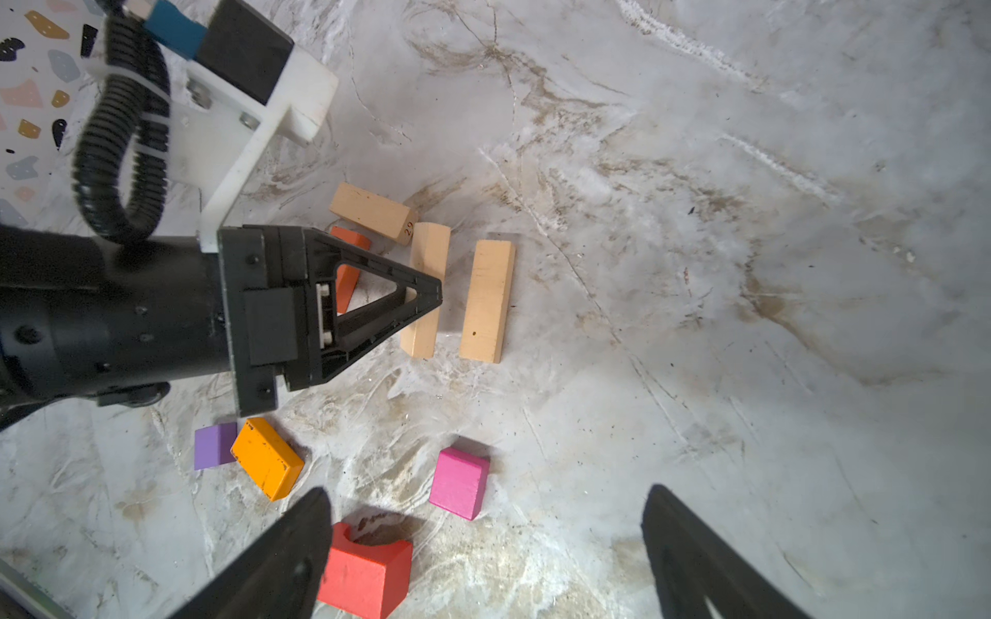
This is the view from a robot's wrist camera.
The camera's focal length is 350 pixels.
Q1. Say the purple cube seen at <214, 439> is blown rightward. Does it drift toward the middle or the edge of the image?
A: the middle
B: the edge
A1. A: the middle

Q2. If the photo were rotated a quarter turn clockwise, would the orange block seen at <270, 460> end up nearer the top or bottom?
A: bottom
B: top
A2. B: top

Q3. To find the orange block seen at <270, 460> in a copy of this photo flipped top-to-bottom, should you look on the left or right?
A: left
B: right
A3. A: left

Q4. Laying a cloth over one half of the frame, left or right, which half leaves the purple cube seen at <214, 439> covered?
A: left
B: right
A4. A: left

